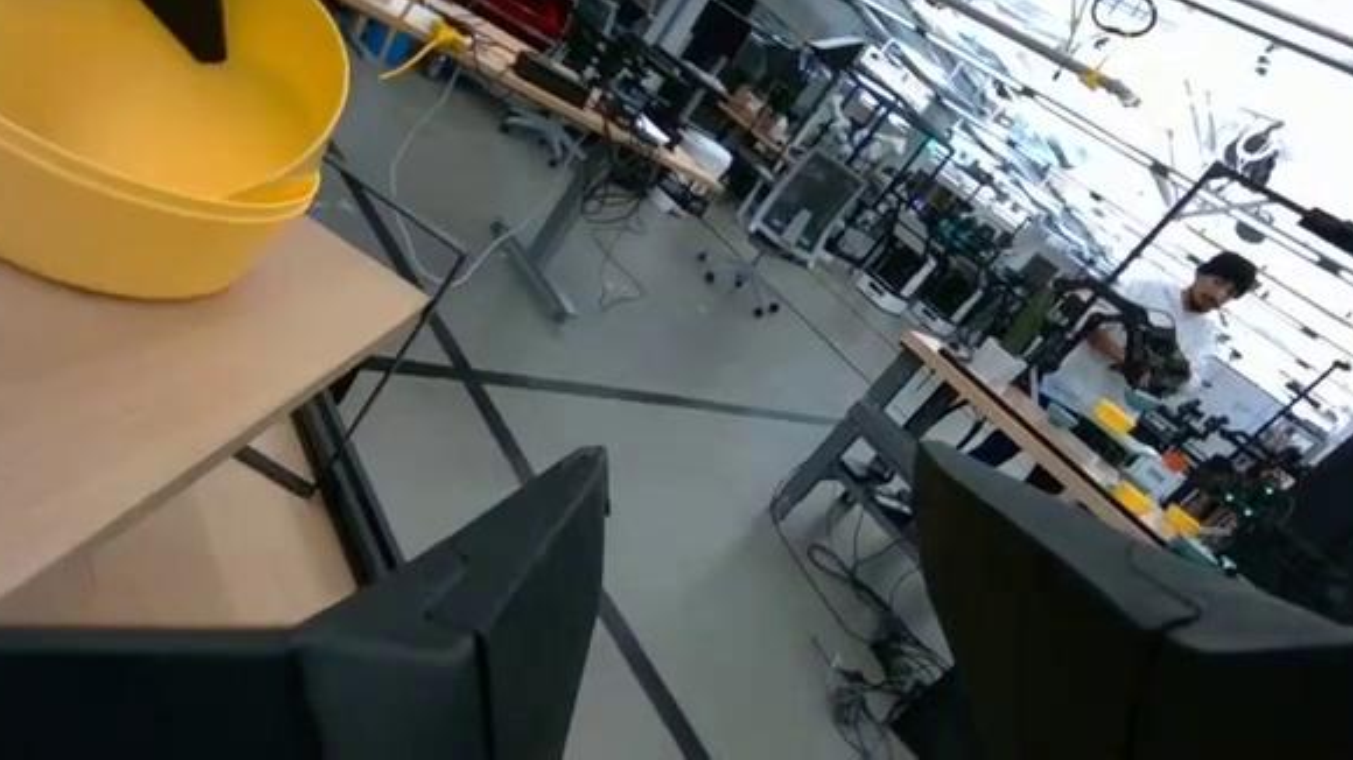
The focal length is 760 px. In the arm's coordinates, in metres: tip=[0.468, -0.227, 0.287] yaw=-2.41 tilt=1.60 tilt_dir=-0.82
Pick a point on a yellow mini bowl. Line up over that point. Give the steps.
Yellow mini bowl: pixel (92, 215)
Spot straight below the gripper: below the picture
Gap right in the picture ≈ -0.174 m
Gap up in the picture ≈ 0.137 m
Picture right, in the arm's axes = (cos(yaw), sin(yaw)) = (cos(-2.41), sin(-2.41)) = (-0.744, -0.668)
Picture up, in the arm's axes = (-sin(yaw), cos(yaw)) = (0.668, -0.744)
Move = gap right × picture right + gap up × picture up = -0.174 × (-0.744, -0.668) + 0.137 × (0.668, -0.744) = (0.221, 0.014) m
Target = tip + move = (0.468, -0.227) + (0.221, 0.014) = (0.689, -0.213) m
Distance to move = √(0.221² + 0.014²) = 0.221 m
Already lined up (within 0.02 m)? 0.221 ≥ 0.02, so no
